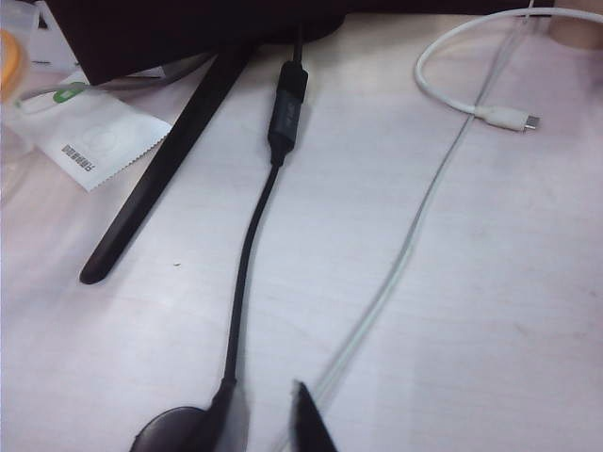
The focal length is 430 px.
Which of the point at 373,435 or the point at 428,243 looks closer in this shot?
the point at 373,435

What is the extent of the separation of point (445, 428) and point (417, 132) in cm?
18.2

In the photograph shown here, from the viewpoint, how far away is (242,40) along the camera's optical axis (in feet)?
0.955

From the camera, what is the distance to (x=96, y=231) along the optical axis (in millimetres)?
247

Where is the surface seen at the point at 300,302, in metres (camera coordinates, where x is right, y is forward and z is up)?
(-0.005, 0.210, -0.037)

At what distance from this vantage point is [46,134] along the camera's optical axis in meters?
0.300

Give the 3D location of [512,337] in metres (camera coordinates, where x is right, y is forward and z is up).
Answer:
(0.090, 0.190, -0.049)

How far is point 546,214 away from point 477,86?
0.400 feet

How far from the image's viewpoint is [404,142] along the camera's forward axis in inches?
10.88

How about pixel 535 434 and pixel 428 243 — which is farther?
pixel 428 243

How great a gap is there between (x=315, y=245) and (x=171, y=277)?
7.8cm

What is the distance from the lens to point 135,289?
0.727ft

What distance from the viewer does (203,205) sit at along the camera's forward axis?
0.255 metres

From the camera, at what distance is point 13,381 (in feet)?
0.641

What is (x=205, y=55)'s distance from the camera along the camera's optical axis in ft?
1.116

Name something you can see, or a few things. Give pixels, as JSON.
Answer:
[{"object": "black cable", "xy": [247, 253]}]

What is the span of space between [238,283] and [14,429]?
11.3 cm

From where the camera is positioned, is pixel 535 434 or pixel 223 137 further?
pixel 223 137
